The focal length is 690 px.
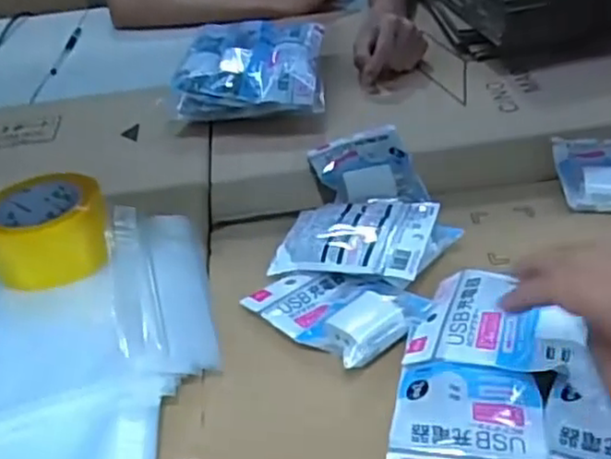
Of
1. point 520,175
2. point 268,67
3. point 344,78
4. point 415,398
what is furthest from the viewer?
point 344,78

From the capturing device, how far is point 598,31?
92.3 cm

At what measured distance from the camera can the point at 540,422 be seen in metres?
0.433

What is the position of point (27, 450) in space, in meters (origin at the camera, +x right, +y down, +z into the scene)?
(-0.188, 0.149, 0.463)

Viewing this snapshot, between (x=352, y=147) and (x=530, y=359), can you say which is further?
(x=352, y=147)

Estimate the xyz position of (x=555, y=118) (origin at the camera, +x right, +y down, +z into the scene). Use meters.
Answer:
(0.269, -0.119, 0.750)

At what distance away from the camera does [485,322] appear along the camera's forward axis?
0.474m

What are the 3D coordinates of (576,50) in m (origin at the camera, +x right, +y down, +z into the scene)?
(0.358, -0.237, 0.924)

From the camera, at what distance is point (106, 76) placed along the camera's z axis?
96.7 cm

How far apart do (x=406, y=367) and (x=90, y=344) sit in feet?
0.751

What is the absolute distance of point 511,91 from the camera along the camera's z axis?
0.799 meters

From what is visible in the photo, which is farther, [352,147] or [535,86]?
[535,86]

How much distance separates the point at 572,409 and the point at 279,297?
23.4 cm

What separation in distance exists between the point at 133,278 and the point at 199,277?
0.218 ft

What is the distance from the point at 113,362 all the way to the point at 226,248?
0.179 m

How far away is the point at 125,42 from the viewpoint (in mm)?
1049

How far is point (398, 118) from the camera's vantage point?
77.9 cm

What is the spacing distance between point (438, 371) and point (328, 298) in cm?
12.6

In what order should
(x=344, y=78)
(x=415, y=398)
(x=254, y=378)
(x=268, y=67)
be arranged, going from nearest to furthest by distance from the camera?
(x=415, y=398)
(x=254, y=378)
(x=268, y=67)
(x=344, y=78)

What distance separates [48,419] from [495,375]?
1.002ft

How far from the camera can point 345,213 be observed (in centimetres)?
59.7

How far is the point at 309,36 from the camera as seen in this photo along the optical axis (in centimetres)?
84.1

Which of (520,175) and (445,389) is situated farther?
(520,175)
